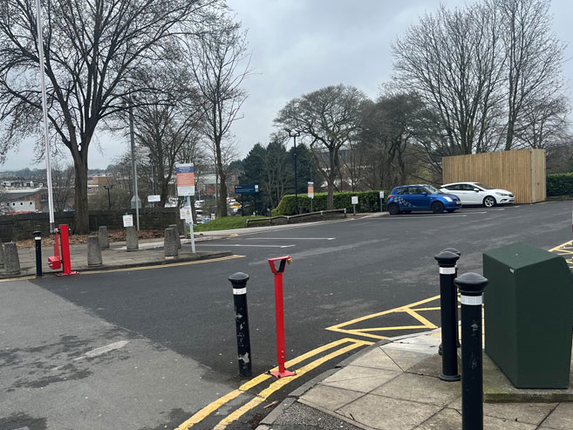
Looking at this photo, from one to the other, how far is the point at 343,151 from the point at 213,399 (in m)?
44.2

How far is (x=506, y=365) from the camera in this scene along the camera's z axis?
401 centimetres

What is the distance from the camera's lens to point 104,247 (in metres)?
18.7

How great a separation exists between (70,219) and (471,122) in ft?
94.6

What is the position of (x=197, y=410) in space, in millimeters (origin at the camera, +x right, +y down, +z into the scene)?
(-770, 1698, 4294)

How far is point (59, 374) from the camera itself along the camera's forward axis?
538 cm

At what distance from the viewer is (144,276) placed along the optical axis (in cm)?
1186

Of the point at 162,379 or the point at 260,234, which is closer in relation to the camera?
the point at 162,379

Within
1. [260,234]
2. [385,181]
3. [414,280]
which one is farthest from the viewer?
[385,181]

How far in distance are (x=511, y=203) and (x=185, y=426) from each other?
29.0 m

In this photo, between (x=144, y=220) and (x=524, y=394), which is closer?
(x=524, y=394)

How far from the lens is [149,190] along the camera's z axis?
55609mm

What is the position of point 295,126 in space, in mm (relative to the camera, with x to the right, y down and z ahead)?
(638, -6365, 34692)

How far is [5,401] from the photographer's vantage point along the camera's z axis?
186 inches

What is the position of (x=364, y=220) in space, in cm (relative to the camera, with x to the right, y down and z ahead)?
(429, 29, 2666)

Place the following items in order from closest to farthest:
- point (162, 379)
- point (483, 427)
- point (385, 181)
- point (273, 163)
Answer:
point (483, 427)
point (162, 379)
point (385, 181)
point (273, 163)

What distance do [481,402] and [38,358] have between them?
5074 mm

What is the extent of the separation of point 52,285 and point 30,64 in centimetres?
1439

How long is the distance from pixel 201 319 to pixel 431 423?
14.3ft

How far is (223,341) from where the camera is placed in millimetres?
6177

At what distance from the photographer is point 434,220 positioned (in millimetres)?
22234

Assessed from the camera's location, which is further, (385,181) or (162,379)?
(385,181)

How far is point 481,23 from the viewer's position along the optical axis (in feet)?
116
